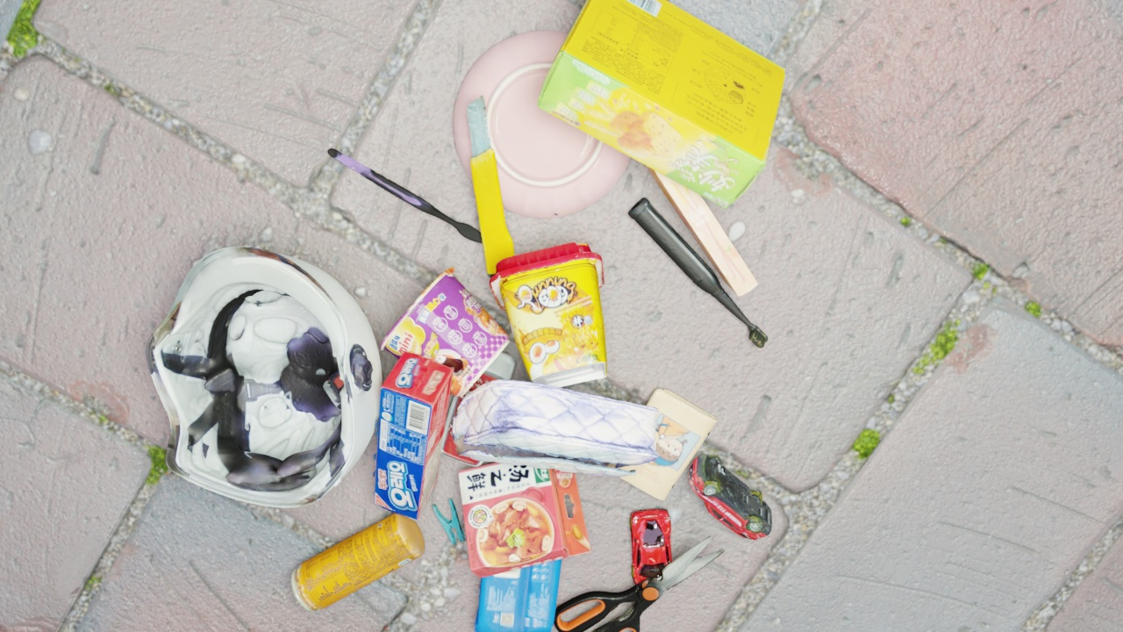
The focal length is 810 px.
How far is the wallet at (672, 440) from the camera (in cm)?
91.8
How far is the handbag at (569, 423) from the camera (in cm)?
83.0
